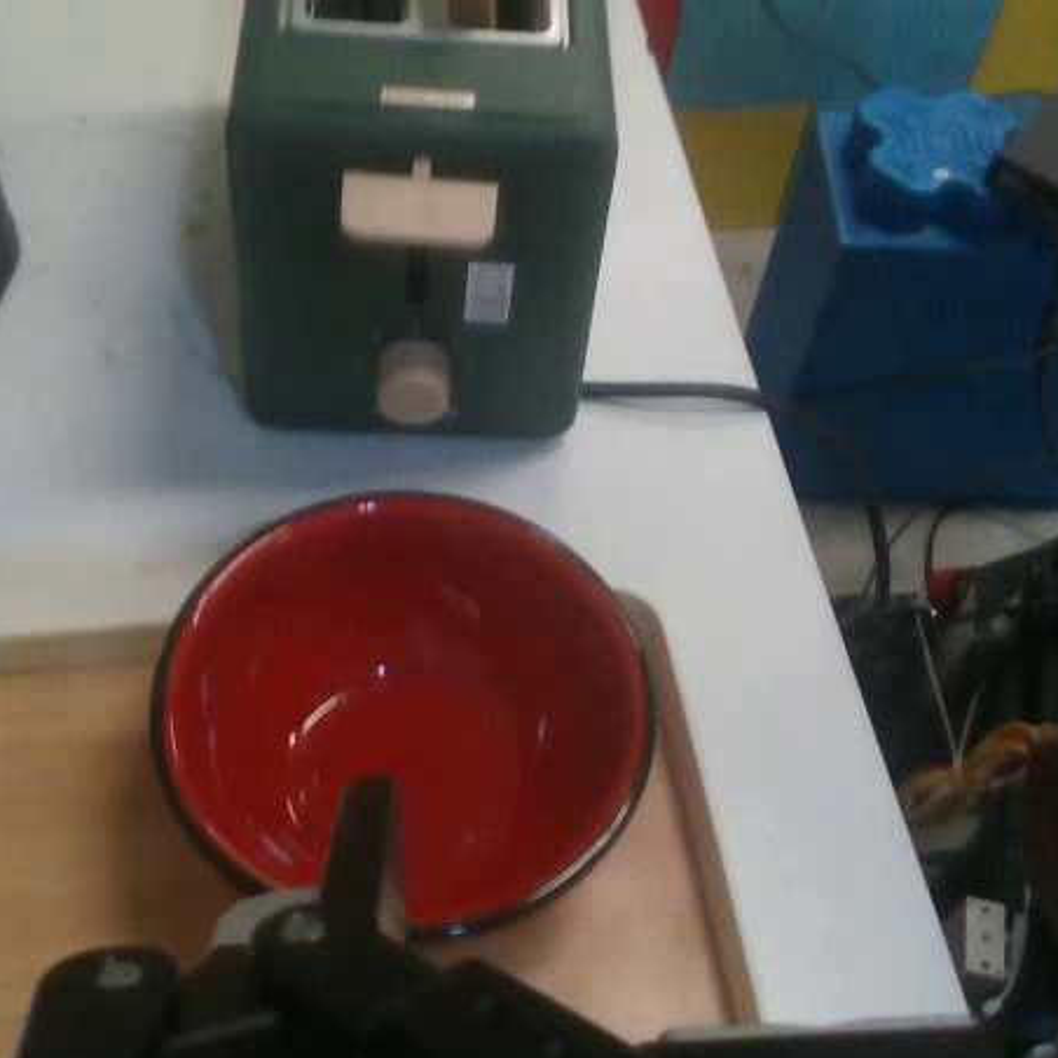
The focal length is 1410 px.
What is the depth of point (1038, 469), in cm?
123.4
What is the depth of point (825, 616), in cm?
53.9
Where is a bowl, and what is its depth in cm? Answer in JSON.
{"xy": [420, 642], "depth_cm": 49.0}
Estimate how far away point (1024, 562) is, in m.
0.846
